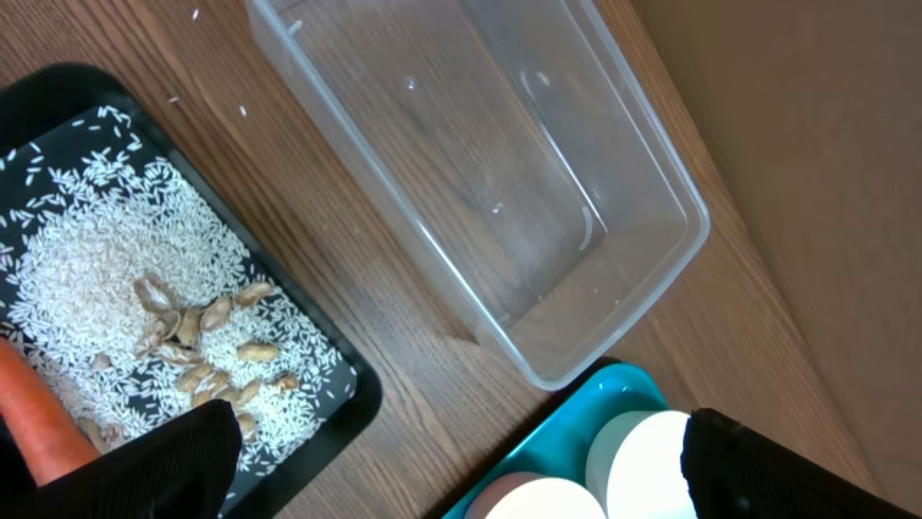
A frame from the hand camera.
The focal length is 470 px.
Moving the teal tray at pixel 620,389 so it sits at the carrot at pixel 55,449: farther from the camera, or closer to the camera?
closer
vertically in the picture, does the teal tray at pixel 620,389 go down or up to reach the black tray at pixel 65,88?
up
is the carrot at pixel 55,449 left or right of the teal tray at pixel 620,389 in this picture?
left
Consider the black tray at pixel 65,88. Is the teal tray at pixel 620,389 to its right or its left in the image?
right
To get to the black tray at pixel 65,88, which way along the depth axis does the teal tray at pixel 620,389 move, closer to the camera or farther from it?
closer
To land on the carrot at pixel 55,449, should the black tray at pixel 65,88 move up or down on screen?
down
